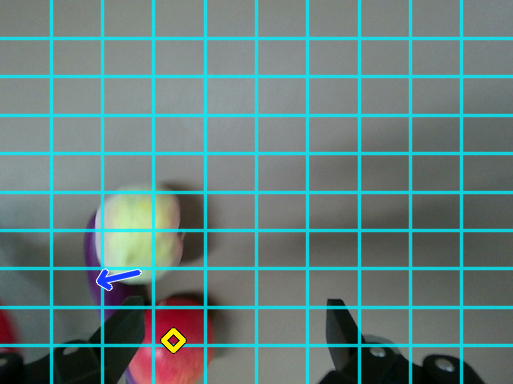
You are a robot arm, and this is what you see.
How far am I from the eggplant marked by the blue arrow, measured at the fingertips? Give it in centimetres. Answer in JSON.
{"answer_cm": 18.0}

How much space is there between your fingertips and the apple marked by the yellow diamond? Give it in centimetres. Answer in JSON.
{"answer_cm": 12.5}

